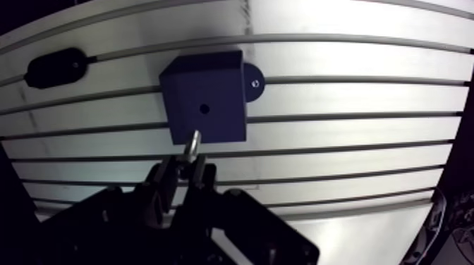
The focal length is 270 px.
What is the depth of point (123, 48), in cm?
28.6
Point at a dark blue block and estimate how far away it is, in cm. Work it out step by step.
Location: (201, 79)
Endpoints: (165, 100), (244, 95)
Apparent size = √((244 − 165)² + (100 − 95)²) = 79 px
Physical size ≈ 7.4 cm
Depth = focal length × physical size ÷ apparent size = 270 × 7.4 ÷ 79 = 25.3 cm
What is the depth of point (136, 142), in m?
0.36
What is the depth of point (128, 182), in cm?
40.1
